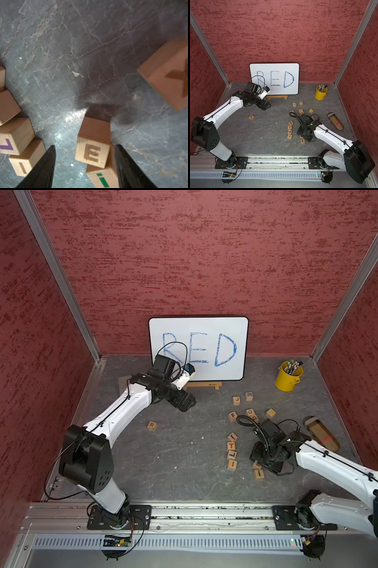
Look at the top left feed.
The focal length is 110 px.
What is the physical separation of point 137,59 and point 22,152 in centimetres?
15.9

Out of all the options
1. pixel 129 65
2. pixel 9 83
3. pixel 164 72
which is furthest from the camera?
pixel 9 83

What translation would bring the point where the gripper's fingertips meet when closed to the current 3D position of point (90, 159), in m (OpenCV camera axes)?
(0.005, 0.009, 0.006)

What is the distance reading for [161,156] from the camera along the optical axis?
12.7cm

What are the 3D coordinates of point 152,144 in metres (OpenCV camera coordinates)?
(0.063, 0.051, 0.122)

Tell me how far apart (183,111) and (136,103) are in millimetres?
41

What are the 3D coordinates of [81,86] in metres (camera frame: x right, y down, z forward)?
(-0.014, -0.007, 0.108)

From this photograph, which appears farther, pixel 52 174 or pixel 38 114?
pixel 38 114

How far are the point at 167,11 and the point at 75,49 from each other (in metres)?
0.07

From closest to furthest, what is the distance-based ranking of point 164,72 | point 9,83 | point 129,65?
point 164,72 < point 129,65 < point 9,83

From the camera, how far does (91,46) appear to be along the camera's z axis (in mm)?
94

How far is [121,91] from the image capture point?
105 mm

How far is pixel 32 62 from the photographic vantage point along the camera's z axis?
4.14 inches

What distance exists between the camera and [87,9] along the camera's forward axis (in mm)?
84

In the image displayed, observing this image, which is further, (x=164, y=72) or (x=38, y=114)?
(x=38, y=114)

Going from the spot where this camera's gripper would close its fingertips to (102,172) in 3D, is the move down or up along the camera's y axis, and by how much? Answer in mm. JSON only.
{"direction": "down", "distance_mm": 24}

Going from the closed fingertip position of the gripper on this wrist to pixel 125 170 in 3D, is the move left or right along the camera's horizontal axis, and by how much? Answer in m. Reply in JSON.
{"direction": "right", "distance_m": 0.030}

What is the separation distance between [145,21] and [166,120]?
8.5 centimetres

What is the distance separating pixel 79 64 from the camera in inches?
3.96

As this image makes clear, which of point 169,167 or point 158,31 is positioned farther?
point 169,167

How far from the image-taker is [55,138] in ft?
0.45

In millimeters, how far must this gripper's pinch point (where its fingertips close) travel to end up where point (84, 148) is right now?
4

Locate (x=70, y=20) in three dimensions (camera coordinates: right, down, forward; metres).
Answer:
(-0.021, -0.059, 0.088)

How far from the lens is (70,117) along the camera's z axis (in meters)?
0.12

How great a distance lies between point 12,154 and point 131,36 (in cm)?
16.7

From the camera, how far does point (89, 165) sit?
114 millimetres
